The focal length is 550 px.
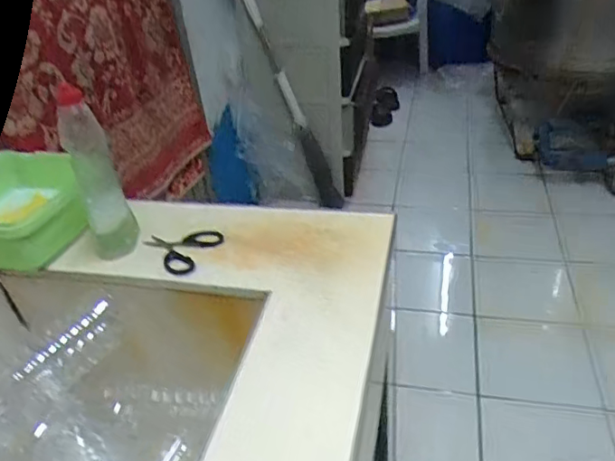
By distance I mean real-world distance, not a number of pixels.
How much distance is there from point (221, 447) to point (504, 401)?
1.207 metres

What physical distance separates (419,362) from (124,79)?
1358mm

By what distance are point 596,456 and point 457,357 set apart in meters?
0.548

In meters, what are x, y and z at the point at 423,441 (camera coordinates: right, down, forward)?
(0.333, 0.606, 1.564)

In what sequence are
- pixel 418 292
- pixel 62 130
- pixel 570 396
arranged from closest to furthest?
pixel 62 130 → pixel 570 396 → pixel 418 292

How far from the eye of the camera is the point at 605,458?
1.535 m

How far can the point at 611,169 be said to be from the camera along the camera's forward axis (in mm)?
2545

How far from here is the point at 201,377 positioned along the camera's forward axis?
2.459 feet

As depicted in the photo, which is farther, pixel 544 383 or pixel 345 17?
pixel 345 17

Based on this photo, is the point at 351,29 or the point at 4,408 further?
the point at 351,29

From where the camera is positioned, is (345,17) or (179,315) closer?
(179,315)

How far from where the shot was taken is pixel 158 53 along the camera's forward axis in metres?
1.651

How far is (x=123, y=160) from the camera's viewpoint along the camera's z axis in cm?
148.7

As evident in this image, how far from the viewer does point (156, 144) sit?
1.654 metres

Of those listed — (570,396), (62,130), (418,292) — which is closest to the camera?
(62,130)

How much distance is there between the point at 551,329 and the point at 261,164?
1330mm

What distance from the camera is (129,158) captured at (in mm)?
1512

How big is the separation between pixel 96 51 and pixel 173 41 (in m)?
0.478

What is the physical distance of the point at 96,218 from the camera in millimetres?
696

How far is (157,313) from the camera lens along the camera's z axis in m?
0.695

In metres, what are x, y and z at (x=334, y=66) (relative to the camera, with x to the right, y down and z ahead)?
(0.111, -0.685, 2.276)

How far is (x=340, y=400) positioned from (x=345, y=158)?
2038 millimetres

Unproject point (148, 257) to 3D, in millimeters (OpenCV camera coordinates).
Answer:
(-210, 35, 721)
